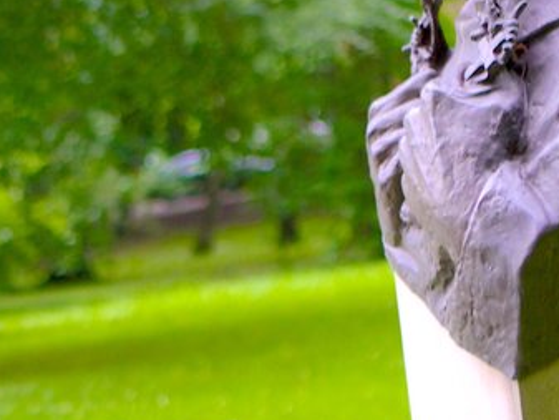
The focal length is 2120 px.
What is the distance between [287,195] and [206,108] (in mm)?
5799

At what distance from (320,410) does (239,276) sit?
1909 cm

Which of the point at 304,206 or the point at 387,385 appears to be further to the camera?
the point at 304,206

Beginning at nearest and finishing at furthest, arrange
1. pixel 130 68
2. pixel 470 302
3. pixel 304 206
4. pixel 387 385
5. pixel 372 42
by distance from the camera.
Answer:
pixel 470 302, pixel 387 385, pixel 130 68, pixel 372 42, pixel 304 206

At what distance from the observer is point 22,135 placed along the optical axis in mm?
20373

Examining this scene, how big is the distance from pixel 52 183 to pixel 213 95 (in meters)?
9.68

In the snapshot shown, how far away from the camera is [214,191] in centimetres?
4170

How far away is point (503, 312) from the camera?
4.07m

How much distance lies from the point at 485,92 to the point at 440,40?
38 cm

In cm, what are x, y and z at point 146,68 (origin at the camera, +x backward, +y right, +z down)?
(-1944, -122, -129)

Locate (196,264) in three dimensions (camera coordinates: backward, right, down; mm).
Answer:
(-39234, -1531, 1009)

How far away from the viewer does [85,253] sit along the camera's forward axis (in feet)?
129

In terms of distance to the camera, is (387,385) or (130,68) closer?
(387,385)

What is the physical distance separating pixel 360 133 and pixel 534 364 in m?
21.9

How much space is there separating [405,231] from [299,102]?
19.8 m

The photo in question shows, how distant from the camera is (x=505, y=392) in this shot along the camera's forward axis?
417cm

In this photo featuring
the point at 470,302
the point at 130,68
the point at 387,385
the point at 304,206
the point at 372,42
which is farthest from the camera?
the point at 304,206

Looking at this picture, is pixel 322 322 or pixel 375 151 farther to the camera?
pixel 322 322

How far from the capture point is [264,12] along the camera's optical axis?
2044cm

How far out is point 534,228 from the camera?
4.02m

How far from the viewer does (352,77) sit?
25.0 meters

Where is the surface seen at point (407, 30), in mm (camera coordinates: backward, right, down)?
(-21286, 1277, -1792)

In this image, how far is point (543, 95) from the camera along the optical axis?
13.8ft
